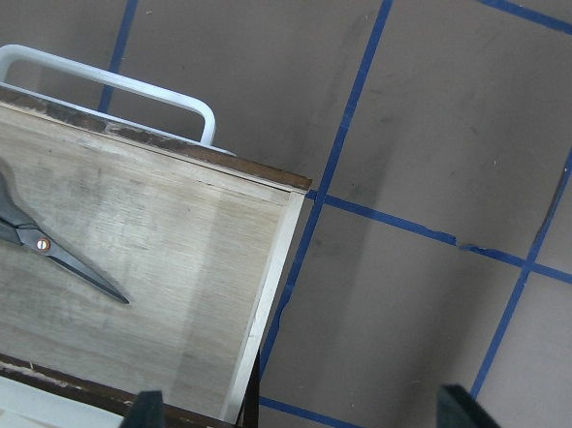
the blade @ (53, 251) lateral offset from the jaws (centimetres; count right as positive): -18.3
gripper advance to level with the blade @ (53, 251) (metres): 0.206
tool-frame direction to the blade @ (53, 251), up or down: up
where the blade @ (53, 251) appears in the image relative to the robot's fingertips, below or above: above
